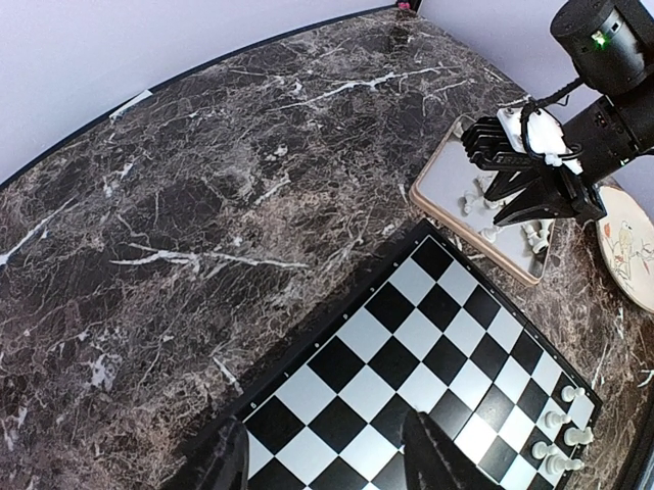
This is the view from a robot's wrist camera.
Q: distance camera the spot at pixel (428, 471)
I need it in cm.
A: 6.4
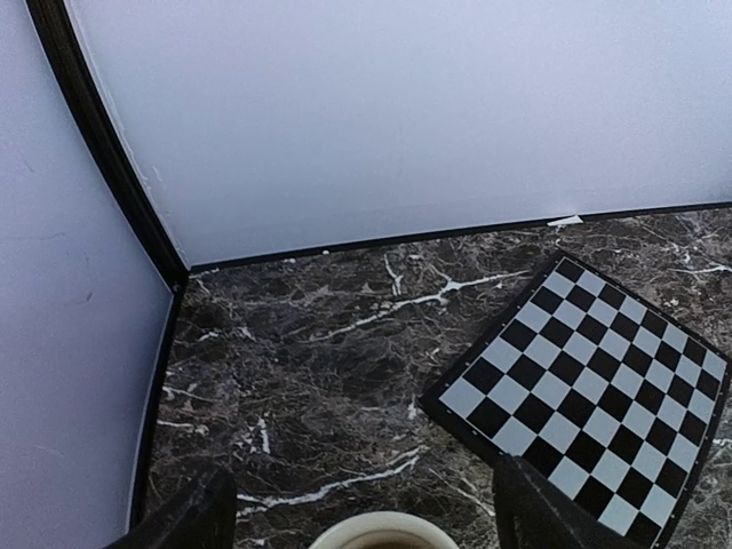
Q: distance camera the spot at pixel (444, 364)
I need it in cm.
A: 39.6
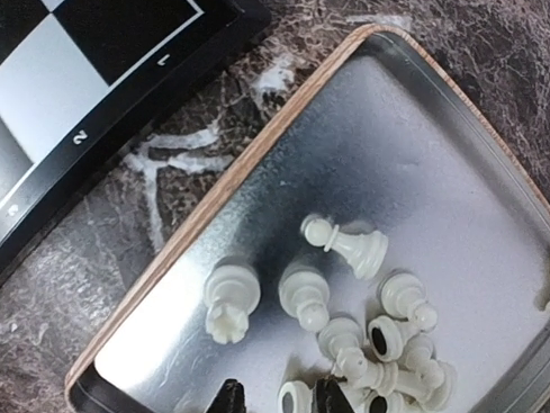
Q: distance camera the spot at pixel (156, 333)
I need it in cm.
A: 12.3
